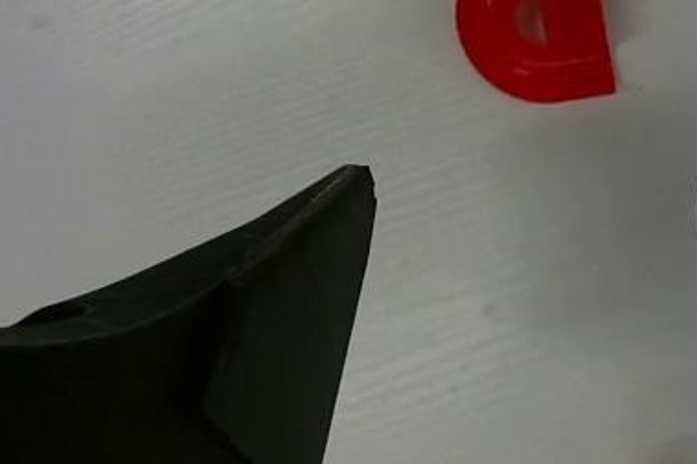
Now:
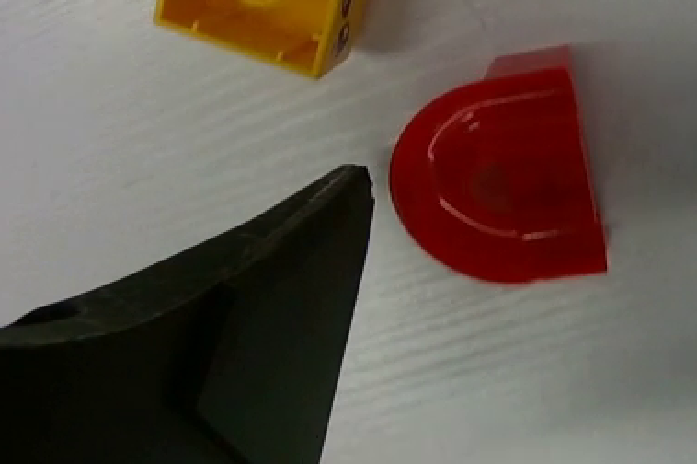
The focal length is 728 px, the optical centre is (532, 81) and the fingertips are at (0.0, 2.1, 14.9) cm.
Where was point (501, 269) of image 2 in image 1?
[536, 90]
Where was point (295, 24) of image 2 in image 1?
out of view
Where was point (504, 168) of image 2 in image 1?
[541, 4]
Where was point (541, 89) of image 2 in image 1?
out of view
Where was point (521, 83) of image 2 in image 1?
out of view
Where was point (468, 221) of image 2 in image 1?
[512, 50]
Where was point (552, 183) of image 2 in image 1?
[577, 17]
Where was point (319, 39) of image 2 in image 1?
out of view
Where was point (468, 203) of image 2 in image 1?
[513, 34]
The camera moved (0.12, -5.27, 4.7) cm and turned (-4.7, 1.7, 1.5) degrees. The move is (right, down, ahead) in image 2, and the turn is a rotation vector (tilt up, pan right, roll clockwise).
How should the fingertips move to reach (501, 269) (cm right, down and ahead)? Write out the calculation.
In image 1: (536, 90)
Lens distortion: small
With the camera's turn undone = (536, 90) rotated by (4.7, -1.7, -1.5) degrees = (514, 30)
Shift in y = 30 - 269 = -239 px
Pixels from centre = 30 - 81 = -51 px
Depth = (focal length × move down - pixels from centre × move ahead) / shift = (728 × (-5.27) - (-51) × 4.7) / (-239) = (-3836.56 - (-239.7)) / (-239) = -3596.86 / (-239) = 15.0 cm
Right of the camera = (x - centre x) × depth / focal length = (501 - 532) × 15.0 / 728 = -0.6 cm
Down from the camera = (y - centre y) × depth / focal length = (269 - 81) × 15.0 / 728 = 3.9 cm
Offset = (right, down, depth) - fingertips = (-0.6, 3.9, 15.0) - (0.0, 2.1, 14.9) = (-0.6, 1.8, 0.1) cm
Would closing now pinch that exact spot? maybe
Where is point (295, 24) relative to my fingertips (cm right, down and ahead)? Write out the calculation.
In image 1: out of view, so can't triangulate
Depth by eye ≈ 13.2 cm
Right of the camera = (x - centre x) × depth / focal length = (295 - 532) × 13.2 / 728 = -4.3 cm
Down from the camera = (y - centre y) × depth / focal length = (24 - 81) × 13.2 / 728 = -1.0 cm
Offset = (right, down, depth) - fingertips = (-4.3, -1.0, 13.2) - (0.0, 2.1, 14.9) = (-4.3, -3.1, -1.7) cm
Would closing now pinch that exact spot? no
